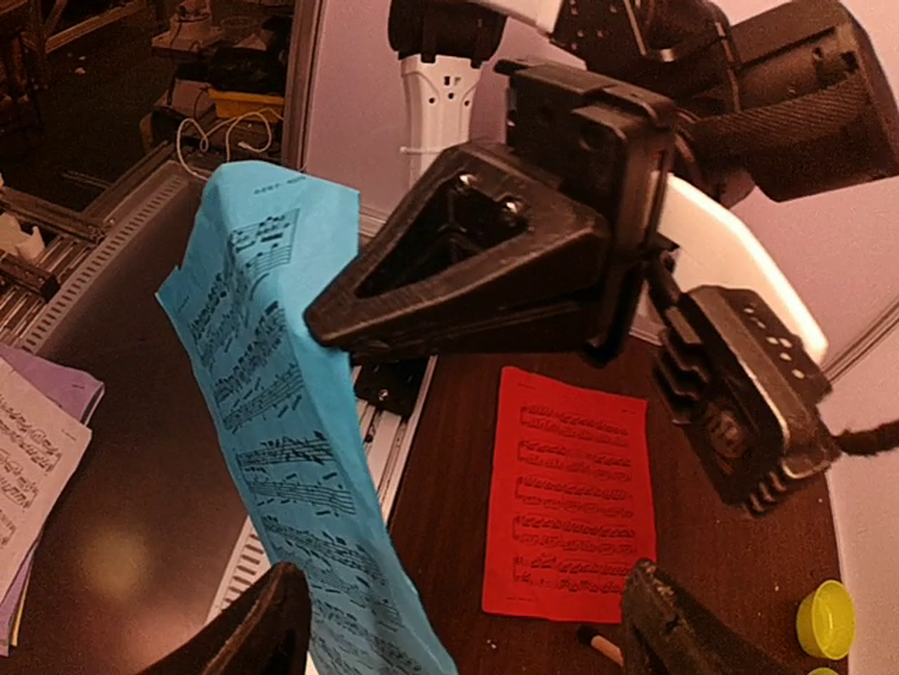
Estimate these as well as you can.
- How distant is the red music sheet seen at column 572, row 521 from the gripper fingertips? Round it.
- 17 inches
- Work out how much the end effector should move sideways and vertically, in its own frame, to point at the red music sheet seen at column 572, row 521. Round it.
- Right: 5 inches, down: 12 inches
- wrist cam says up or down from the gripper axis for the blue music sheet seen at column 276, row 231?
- Up
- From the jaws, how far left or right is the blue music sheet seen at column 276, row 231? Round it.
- Left: 2 inches
